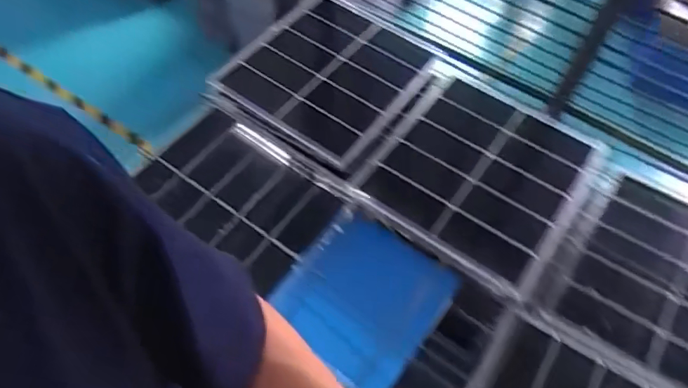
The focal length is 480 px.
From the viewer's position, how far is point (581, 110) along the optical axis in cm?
82.7

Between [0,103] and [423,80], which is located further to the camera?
[423,80]

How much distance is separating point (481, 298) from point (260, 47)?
0.600 meters

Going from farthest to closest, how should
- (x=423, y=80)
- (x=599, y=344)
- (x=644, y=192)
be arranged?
(x=423, y=80), (x=644, y=192), (x=599, y=344)

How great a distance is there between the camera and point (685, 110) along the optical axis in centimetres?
74.5

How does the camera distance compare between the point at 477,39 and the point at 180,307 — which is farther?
the point at 477,39

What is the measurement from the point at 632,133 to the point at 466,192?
12.90 inches

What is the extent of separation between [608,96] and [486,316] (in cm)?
41.1

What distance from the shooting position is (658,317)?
0.665 meters

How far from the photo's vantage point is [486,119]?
82.2 cm

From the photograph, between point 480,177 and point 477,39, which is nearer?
point 480,177

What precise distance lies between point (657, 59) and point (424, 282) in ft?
1.536

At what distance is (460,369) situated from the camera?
755 millimetres

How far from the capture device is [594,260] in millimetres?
710

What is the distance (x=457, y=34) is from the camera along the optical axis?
0.916m

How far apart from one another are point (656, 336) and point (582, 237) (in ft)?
0.737

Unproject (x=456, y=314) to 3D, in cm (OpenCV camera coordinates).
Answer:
(18.8, 20.1, 79.9)

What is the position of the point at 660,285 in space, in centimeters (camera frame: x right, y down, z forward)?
(44.5, 12.9, 66.6)

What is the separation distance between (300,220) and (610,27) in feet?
1.742

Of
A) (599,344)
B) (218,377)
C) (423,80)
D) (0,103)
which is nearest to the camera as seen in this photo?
(0,103)

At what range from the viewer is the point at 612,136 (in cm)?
84.4

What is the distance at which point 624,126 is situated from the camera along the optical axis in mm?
815

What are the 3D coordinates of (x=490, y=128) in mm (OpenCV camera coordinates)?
(247, -109, 813)
